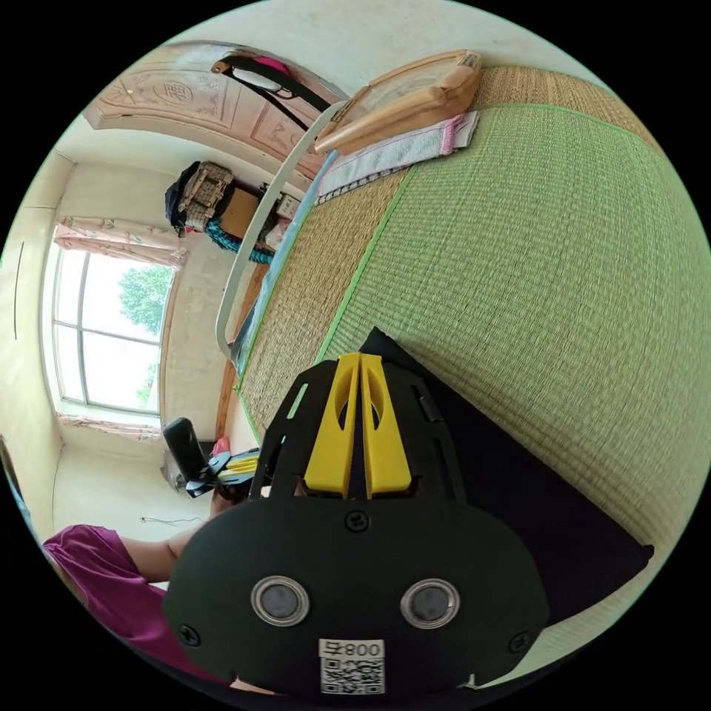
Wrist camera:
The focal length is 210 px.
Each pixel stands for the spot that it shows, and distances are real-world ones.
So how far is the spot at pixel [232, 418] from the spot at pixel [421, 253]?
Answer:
approximately 340.8 cm
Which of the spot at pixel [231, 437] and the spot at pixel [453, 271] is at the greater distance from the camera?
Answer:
the spot at pixel [231, 437]
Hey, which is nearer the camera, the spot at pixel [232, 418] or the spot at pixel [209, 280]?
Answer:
the spot at pixel [209, 280]
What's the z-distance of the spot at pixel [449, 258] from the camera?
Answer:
approximately 19.7 cm
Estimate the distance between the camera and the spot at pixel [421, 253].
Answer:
approximately 22.2 cm
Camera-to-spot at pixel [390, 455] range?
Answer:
approximately 6.8 cm
